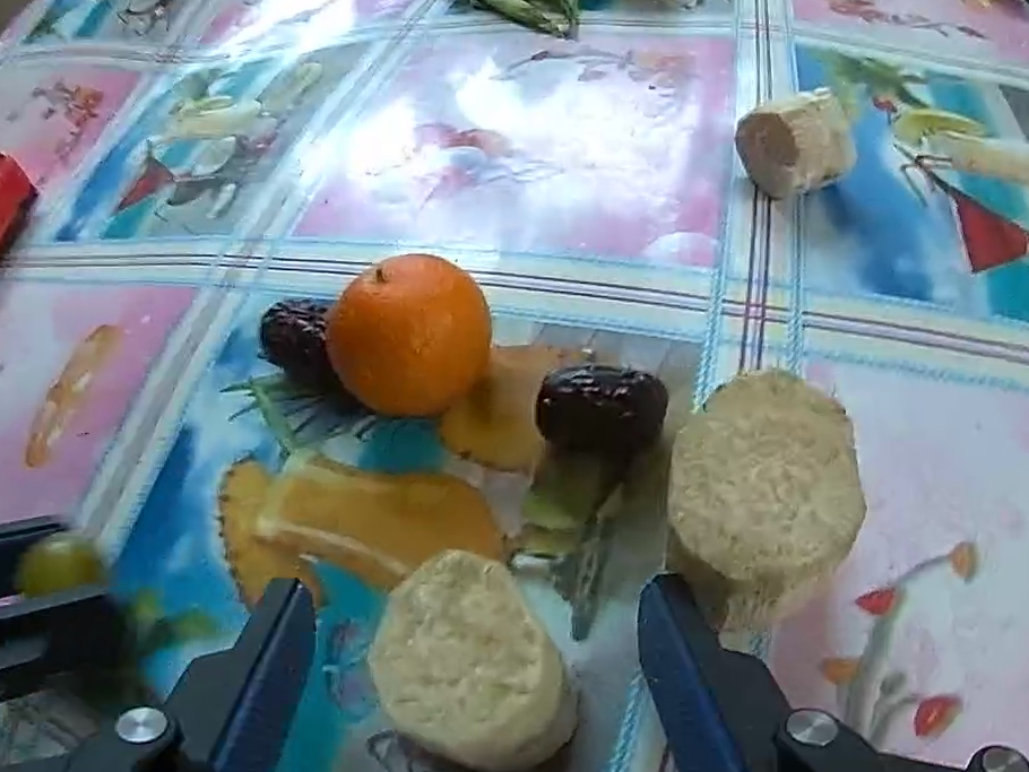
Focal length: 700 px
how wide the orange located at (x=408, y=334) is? 3.5 cm
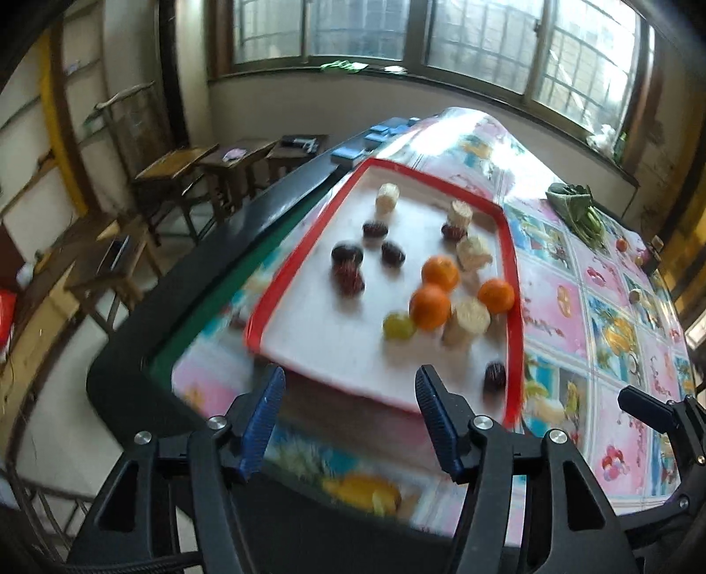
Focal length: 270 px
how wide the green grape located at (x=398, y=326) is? 2.5 cm
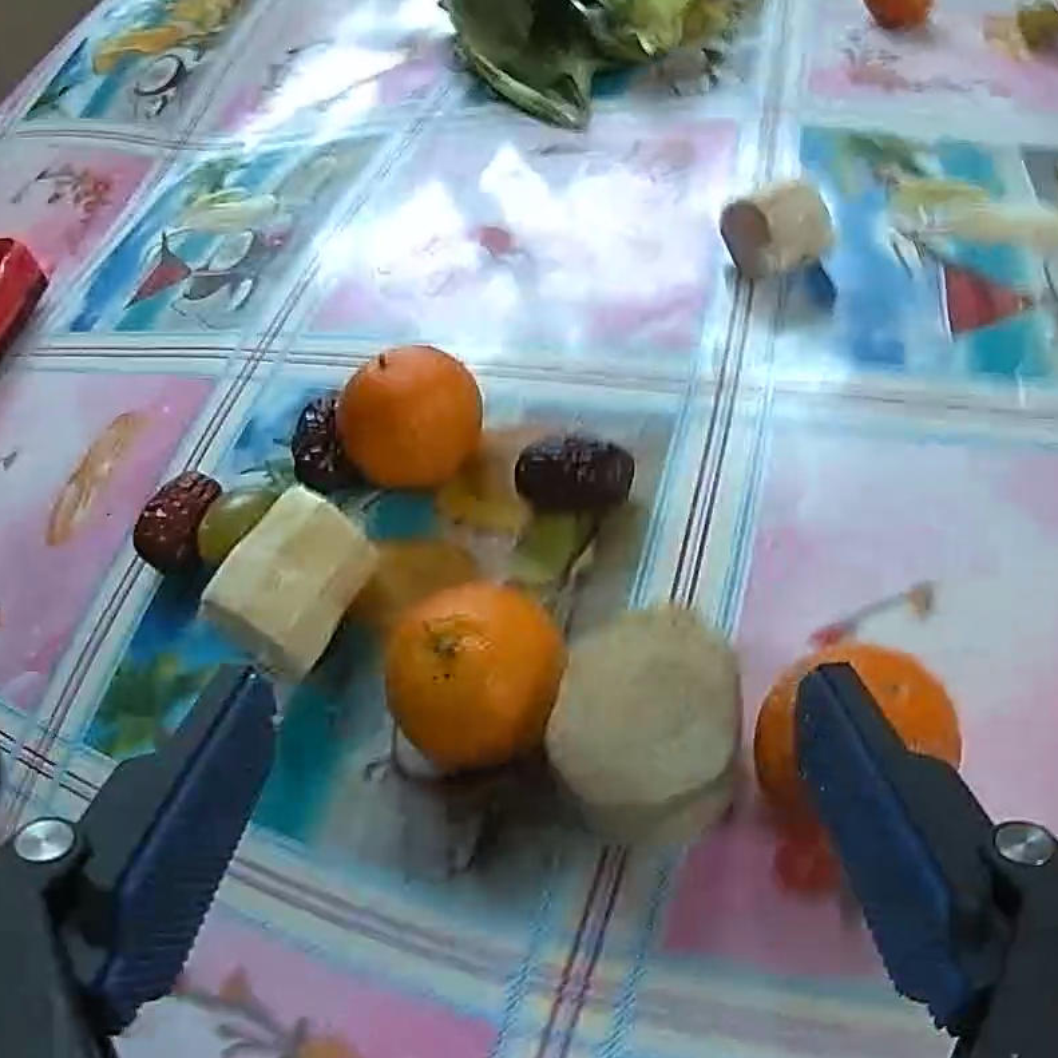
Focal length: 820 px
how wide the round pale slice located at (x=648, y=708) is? 3.2 cm
